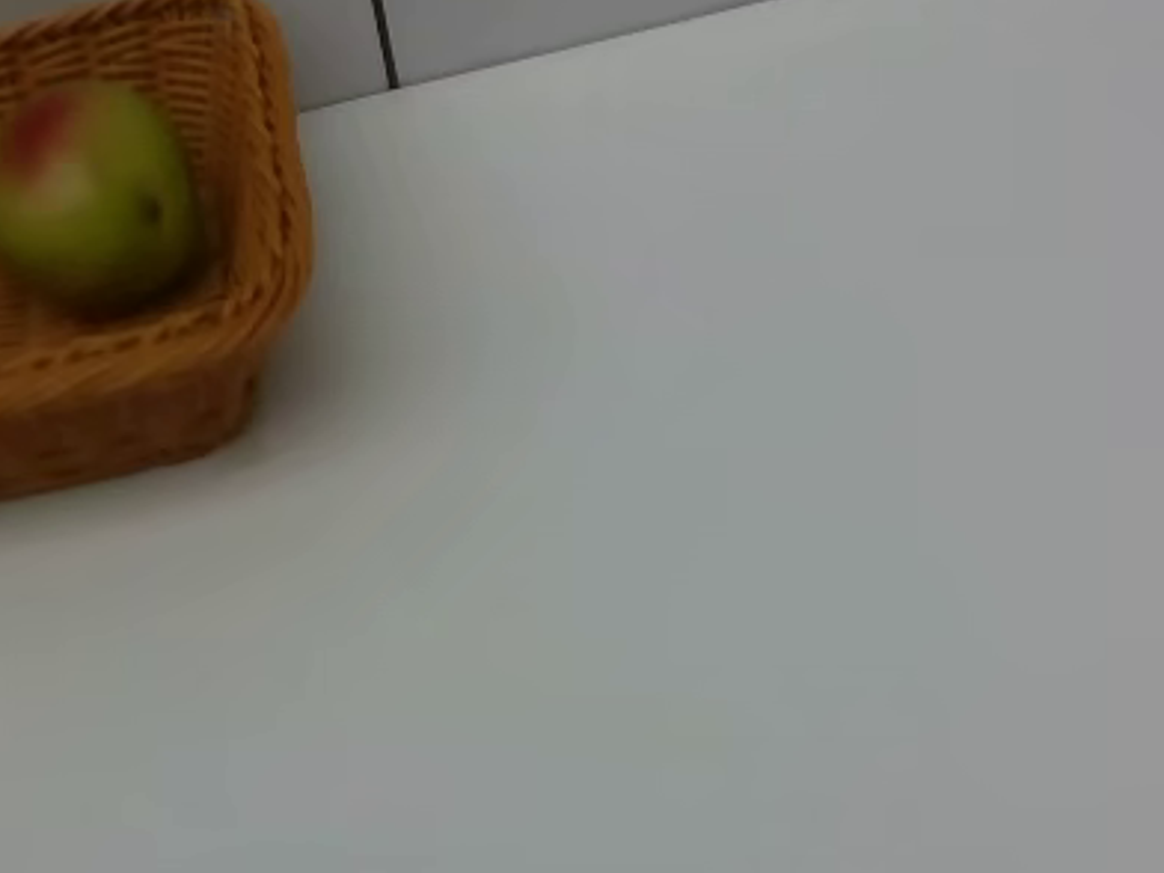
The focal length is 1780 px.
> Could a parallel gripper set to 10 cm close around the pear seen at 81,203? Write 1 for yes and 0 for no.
1
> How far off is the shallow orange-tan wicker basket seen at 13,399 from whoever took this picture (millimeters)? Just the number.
494
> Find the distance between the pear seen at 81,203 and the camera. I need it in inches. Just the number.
21.5
